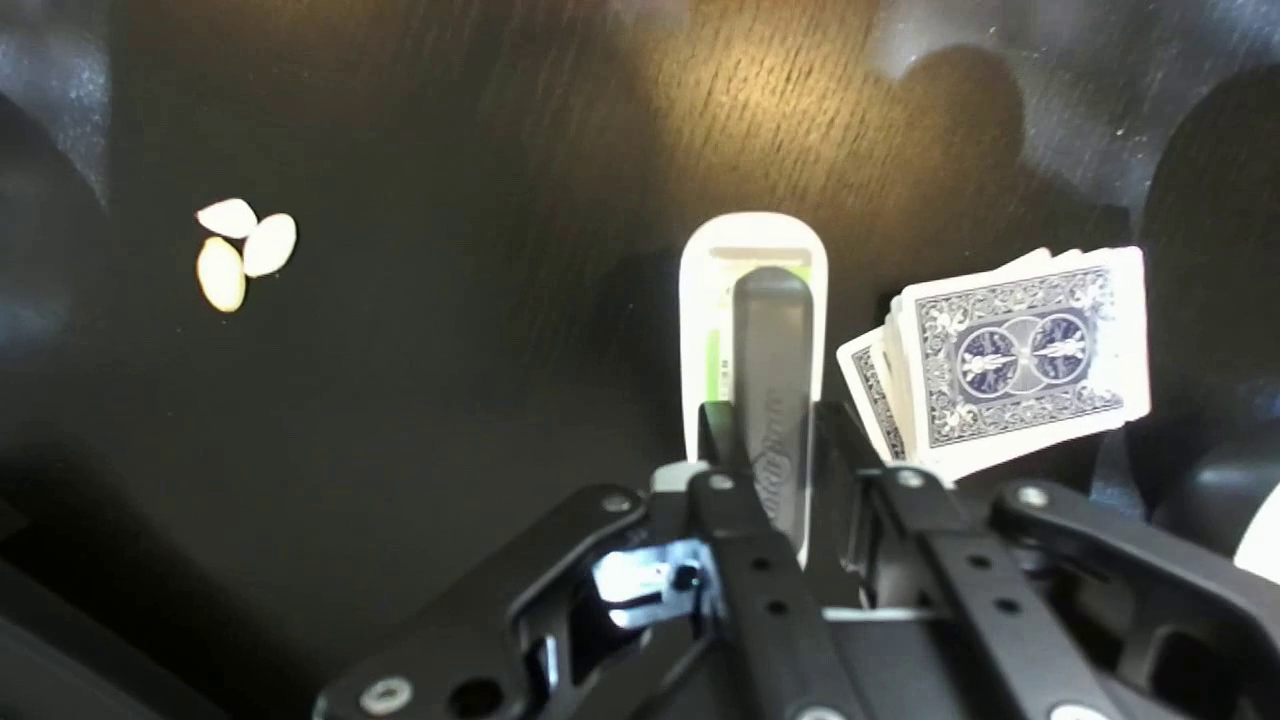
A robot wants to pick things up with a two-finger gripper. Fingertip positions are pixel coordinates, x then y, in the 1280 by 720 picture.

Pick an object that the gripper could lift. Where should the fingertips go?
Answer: [[990, 237], [1030, 468]]

